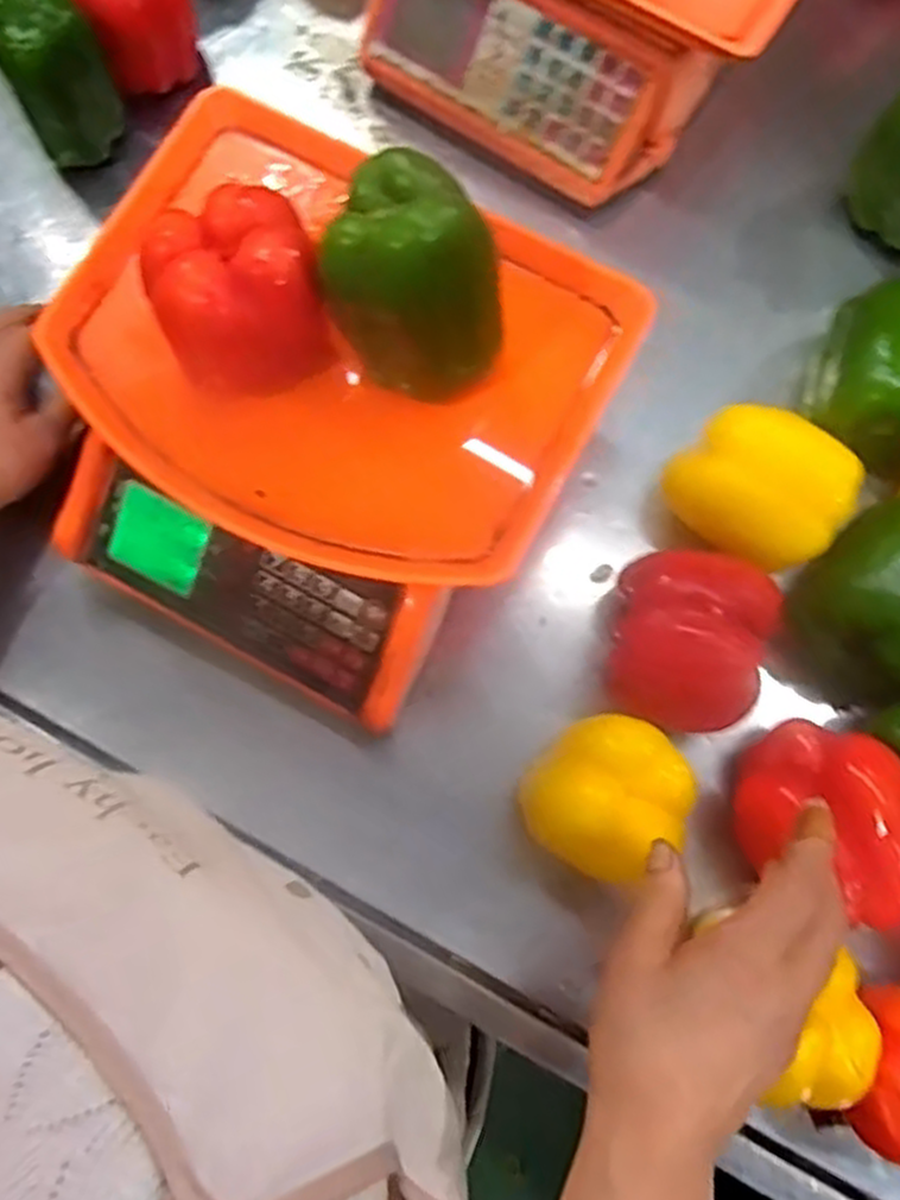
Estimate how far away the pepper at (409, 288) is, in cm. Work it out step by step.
Endpoints: (409, 148), (409, 397)
Actual size ≈ 11.9 cm
Apparent size = 397 − 148 = 249 px
Focal length ≈ 870 px
Depth = focal length × actual size ÷ apparent size = 870 × 11.9 ÷ 249 = 41.6 cm
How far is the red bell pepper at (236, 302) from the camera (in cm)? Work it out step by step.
Endpoints: (210, 193), (295, 385)
Actual size ≈ 10.5 cm
Apparent size = √((295 − 210)² + (385 − 193)²) = 210 px
Depth = focal length × actual size ÷ apparent size = 870 × 10.5 ÷ 210 = 43.5 cm
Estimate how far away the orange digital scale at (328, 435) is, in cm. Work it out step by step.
Endpoints: (72, 269), (540, 533)
Actual size ≈ 31.0 cm
Apparent size = √((540 − 72)² + (533 − 269)²) = 537 px
Depth = focal length × actual size ÷ apparent size = 870 × 31.0 ÷ 537 = 50.2 cm
